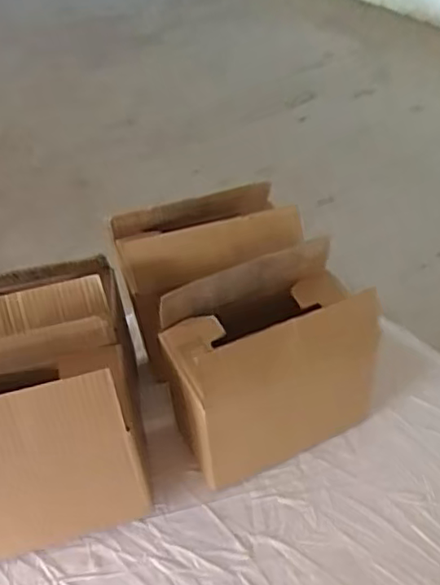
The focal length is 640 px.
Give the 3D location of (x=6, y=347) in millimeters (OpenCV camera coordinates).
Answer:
(-223, 59, 688)

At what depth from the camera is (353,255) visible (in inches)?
84.52

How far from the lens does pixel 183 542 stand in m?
0.720

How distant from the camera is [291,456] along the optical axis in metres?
0.770

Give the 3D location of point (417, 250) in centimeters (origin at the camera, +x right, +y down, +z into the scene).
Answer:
(69.1, -14.6, 221.6)

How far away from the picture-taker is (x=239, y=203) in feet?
2.803

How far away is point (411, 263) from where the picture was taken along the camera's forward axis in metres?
2.155

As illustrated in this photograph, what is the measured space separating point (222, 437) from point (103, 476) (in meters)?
0.136

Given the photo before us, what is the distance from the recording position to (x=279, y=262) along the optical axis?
747 mm

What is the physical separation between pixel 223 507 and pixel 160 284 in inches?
11.17

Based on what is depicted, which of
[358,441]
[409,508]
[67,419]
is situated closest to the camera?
[67,419]

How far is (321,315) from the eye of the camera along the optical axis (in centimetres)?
66.5

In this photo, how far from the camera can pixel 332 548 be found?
0.698 m

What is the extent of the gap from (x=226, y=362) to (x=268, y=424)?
114 millimetres

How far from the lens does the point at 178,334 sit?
2.463ft

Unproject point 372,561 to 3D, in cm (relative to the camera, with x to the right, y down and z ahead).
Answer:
(17.0, 30.0, 67.8)

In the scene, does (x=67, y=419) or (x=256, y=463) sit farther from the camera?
(x=256, y=463)

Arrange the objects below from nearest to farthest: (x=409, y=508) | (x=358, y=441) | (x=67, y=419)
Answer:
(x=67, y=419)
(x=409, y=508)
(x=358, y=441)

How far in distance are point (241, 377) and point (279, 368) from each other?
4.2cm

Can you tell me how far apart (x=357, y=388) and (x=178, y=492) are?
0.254 m

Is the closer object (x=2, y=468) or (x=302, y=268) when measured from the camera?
(x=2, y=468)

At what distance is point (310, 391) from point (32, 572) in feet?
1.221

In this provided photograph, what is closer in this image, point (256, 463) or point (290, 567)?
point (290, 567)
